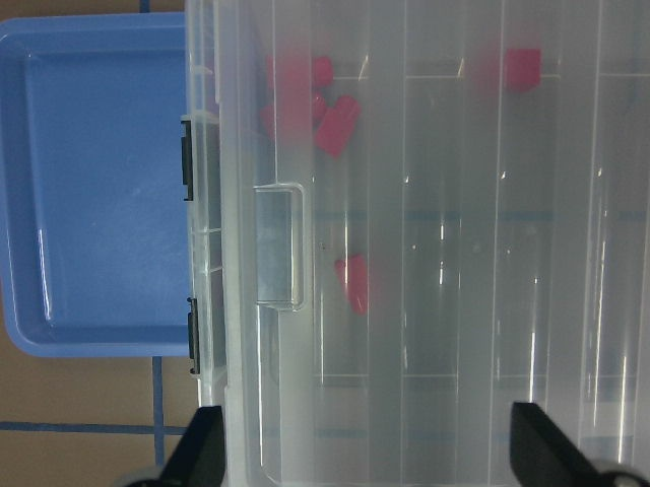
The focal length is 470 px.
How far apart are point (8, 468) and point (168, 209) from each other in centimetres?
34.8

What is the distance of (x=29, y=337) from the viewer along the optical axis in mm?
475

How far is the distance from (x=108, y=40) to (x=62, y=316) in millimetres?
285

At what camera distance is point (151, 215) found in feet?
1.586

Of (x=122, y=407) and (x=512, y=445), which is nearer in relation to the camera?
(x=512, y=445)

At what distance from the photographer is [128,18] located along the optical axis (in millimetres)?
438

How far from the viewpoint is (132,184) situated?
48.1 cm

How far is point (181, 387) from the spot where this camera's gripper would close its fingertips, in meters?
0.394

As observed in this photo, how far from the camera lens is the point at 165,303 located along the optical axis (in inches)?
19.39

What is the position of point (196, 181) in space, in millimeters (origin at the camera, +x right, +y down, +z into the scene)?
(-84, -41, 301)

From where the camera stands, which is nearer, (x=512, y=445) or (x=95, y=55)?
(x=512, y=445)

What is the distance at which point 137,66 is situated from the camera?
46.7 centimetres

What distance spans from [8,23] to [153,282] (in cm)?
28.0

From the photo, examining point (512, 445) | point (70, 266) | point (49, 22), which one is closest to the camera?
point (512, 445)

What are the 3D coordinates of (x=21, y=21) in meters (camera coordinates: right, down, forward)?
(-0.288, -0.211, 0.441)

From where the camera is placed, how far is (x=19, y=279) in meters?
0.472

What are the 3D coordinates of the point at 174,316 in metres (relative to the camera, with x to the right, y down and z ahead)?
(-0.161, 0.074, 0.494)

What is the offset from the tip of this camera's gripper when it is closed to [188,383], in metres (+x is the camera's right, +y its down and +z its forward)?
(-0.161, 0.090, 0.342)

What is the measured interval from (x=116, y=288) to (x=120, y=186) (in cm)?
10.7

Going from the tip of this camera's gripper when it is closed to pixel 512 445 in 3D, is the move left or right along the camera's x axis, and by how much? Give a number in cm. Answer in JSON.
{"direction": "right", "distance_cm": 4.5}

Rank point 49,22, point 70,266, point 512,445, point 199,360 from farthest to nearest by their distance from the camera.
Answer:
point 70,266, point 49,22, point 199,360, point 512,445

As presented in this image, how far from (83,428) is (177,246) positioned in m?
0.231

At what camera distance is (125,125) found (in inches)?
18.68

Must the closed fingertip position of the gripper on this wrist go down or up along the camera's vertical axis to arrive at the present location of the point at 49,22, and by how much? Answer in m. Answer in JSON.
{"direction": "up", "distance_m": 0.267}

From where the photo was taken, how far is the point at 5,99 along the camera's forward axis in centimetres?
45.5

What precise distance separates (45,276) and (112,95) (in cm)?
20.0

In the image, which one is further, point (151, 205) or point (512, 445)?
point (151, 205)
